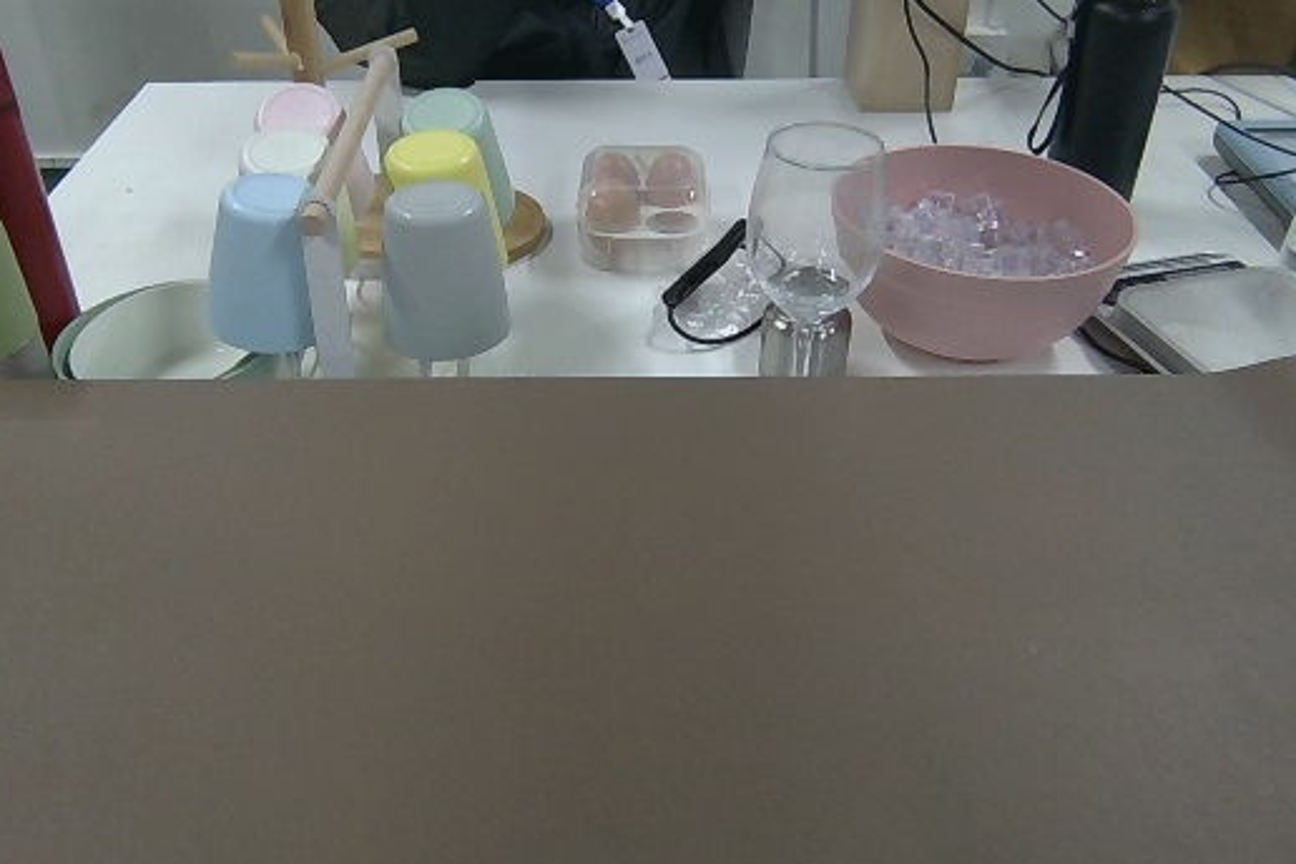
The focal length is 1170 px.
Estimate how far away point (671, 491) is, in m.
0.538
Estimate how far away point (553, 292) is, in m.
0.981
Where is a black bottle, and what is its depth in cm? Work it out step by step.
Position in the image: (1126, 18)
Edge pixels: (1071, 47), (1164, 70)
Size in the image = √((1164 − 1071)² + (70 − 47)²) = 96 px
True size ≈ 7.3 cm
Distance = focal length × true size ÷ size in the image = 1170 × 7.3 ÷ 96 = 89.0 cm
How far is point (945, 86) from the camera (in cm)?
121.0
